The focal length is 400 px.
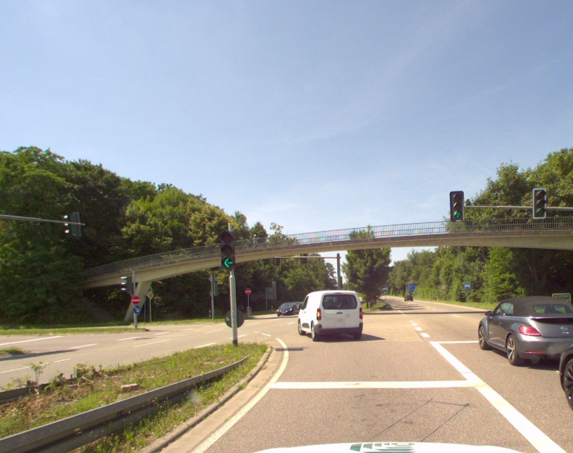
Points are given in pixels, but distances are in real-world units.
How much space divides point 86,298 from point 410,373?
53.4 meters

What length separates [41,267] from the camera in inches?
1832

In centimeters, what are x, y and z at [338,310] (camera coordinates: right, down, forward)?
(181, 282, 1339)

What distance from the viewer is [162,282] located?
49.1 meters

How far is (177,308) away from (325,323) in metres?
39.4

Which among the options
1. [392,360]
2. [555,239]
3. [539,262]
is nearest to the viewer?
[392,360]

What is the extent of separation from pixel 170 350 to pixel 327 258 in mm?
25629

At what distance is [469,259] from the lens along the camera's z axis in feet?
164

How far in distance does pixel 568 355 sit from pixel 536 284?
111ft

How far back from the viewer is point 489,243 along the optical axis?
93.5 ft

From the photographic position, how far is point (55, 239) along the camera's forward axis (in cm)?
4897

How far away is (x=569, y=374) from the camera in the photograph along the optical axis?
14.0 feet

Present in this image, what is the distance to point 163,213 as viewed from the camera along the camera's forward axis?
59369mm

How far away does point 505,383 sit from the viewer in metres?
5.79

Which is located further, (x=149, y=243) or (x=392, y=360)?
(x=149, y=243)

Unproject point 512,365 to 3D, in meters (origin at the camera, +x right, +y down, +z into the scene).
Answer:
(4.77, 2.84, 7.34)

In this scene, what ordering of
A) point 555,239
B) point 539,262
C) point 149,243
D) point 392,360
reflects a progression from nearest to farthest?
point 392,360, point 555,239, point 539,262, point 149,243

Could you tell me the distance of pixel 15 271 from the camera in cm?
4651

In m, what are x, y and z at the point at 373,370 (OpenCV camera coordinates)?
(1.77, 2.89, 7.71)

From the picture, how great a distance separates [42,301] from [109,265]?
10.8 m

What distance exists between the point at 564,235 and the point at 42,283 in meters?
47.8

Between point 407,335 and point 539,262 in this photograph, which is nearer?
point 407,335

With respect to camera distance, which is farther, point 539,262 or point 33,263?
point 33,263
